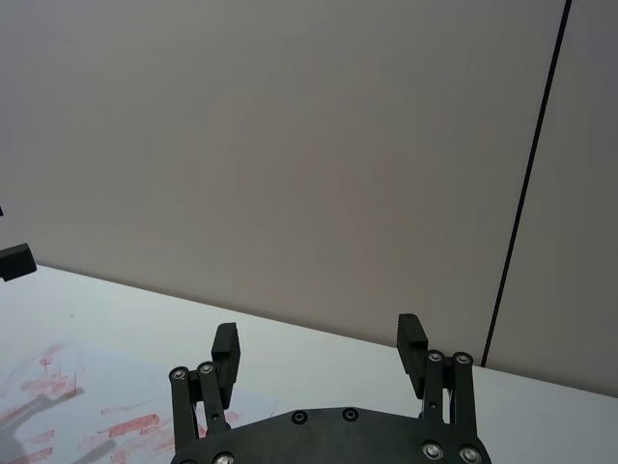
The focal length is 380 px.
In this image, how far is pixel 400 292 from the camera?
1.512 feet

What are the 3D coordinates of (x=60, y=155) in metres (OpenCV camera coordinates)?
(-0.359, -0.110, 0.538)

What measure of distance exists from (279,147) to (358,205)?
0.116 meters

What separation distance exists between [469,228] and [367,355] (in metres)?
0.183

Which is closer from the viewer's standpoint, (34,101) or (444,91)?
(444,91)

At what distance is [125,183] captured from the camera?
1.715ft

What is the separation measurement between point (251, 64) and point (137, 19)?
156 mm

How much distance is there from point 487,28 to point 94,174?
51.9cm

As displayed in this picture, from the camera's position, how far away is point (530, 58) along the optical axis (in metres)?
0.360

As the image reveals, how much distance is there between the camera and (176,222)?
51.7 cm

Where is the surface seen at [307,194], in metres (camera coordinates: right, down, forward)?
(-0.004, -0.045, 0.458)

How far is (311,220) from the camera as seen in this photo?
46.5 centimetres

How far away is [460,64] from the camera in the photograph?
1.245 ft

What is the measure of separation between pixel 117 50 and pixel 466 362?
20.72 inches

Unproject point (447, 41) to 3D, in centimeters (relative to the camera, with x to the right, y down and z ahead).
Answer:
(13.6, -19.0, 37.4)

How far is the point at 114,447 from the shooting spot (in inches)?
12.45

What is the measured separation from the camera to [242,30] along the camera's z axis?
16.82 inches

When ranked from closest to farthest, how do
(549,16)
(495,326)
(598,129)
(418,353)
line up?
(418,353) → (549,16) → (598,129) → (495,326)

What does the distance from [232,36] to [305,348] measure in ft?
1.214

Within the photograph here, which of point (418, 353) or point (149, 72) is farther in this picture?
point (149, 72)

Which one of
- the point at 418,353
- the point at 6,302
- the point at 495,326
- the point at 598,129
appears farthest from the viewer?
the point at 6,302

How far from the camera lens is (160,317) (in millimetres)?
488

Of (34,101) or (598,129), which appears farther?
(34,101)
